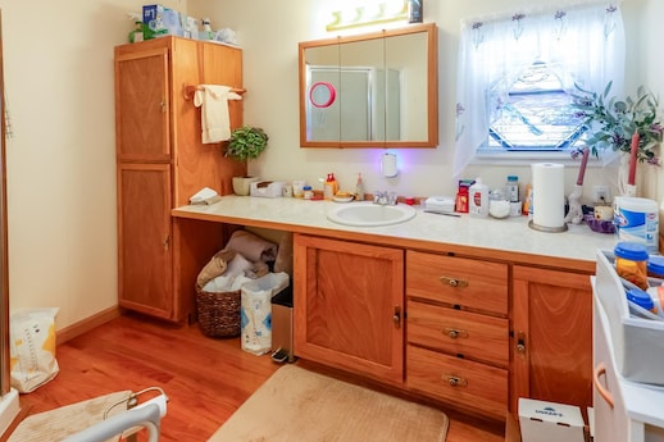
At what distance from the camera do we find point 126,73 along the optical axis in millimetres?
2473

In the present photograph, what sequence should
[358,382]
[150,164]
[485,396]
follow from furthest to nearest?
[150,164] → [358,382] → [485,396]

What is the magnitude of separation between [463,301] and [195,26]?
7.73 ft

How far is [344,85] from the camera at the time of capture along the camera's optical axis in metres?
2.40

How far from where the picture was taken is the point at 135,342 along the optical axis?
2.42m

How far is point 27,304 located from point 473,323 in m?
2.35

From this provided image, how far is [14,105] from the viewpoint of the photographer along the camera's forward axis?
83.3 inches

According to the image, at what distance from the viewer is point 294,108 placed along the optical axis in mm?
2641

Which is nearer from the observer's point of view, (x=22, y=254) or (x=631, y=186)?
(x=631, y=186)

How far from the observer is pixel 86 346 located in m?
2.37

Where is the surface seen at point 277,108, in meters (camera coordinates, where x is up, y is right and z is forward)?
(0.76, -0.37, 2.70)

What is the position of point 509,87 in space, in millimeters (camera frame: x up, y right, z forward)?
(671, 890, 2025)

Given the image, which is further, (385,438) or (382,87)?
(382,87)

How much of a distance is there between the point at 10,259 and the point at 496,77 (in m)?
2.73

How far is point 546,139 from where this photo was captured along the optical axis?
6.61 ft

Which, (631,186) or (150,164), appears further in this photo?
(150,164)

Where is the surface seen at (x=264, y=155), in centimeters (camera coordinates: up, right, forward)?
(46, -47, 282)

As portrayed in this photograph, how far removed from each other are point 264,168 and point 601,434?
234 centimetres

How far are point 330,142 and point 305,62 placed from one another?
1.74 ft

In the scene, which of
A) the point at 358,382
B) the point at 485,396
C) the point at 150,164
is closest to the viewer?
the point at 485,396

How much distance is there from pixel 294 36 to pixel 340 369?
204cm

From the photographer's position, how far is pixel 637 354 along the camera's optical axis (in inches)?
27.0

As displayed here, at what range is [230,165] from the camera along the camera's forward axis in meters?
2.80
